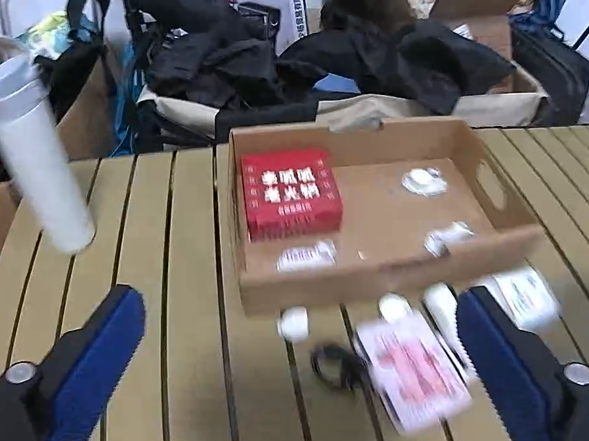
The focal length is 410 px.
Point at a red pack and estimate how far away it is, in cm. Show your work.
Position in the image: (292, 195)
Endpoints: (244, 198), (336, 188)
Size in pixels = sqrt((336 - 244)^2 + (198 - 188)^2) = 93 px
Real size: about 10.2 cm
Depth = focal length * real size / size in pixels = 410 * 10.2 / 93 = 45.0 cm
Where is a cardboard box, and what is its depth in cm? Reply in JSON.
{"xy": [379, 243], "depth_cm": 43.5}
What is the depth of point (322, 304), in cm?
37.4
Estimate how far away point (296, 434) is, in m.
0.282
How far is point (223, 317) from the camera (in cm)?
36.8
